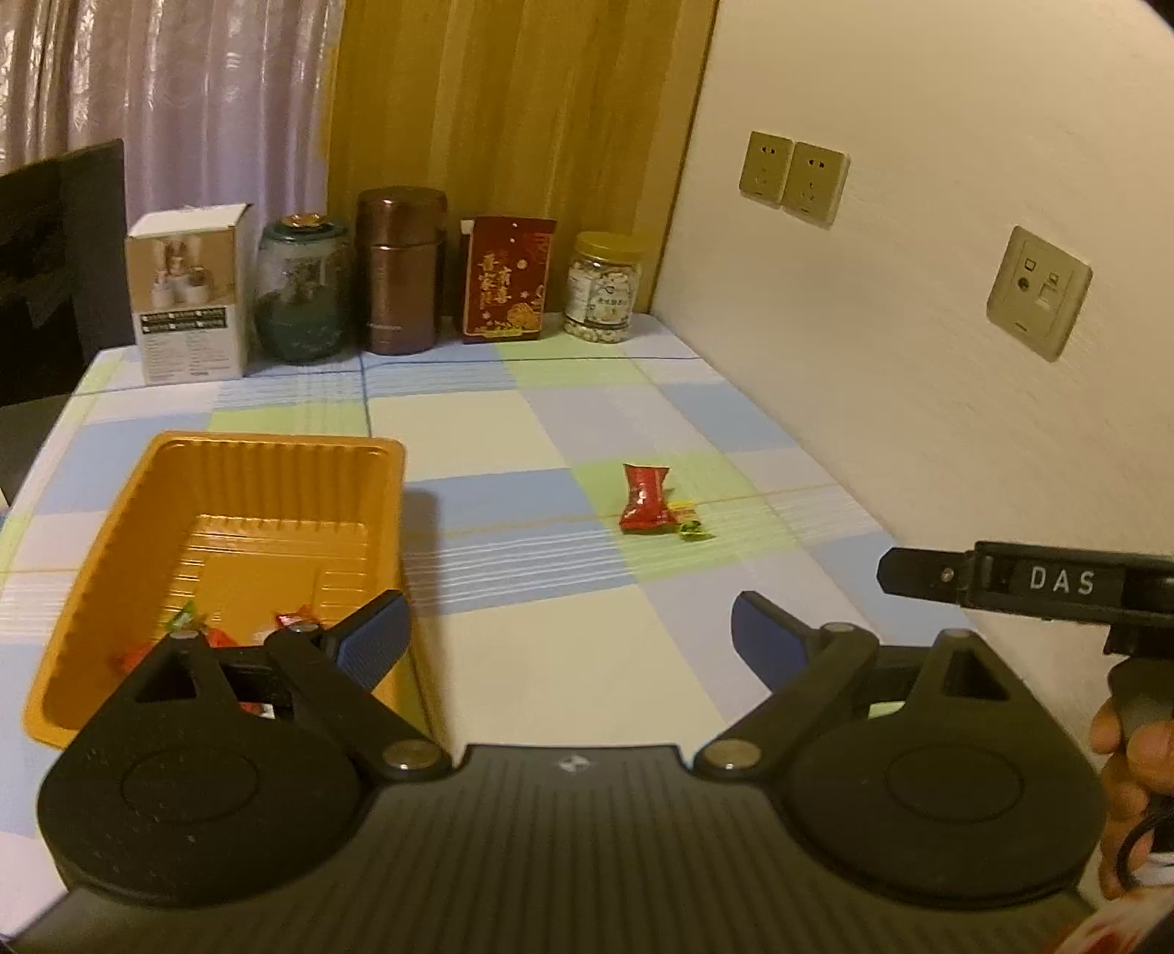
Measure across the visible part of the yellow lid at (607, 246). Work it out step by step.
Physical span ≈ 9.3 cm
Edges: (574, 241), (644, 253)
Apparent span = √((644 - 574)² + (253 - 241)²) = 71 px
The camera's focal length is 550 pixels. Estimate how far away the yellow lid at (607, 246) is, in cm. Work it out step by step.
Depth = focal length × physical span / apparent span = 550 × 9.3 / 71 = 72.0 cm
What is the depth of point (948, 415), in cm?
42.4
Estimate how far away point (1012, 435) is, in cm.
36.1
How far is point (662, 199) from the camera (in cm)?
75.8
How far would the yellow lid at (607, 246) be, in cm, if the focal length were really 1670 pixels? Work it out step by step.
Depth = focal length × physical span / apparent span = 1670 × 9.3 / 71 = 218.7 cm
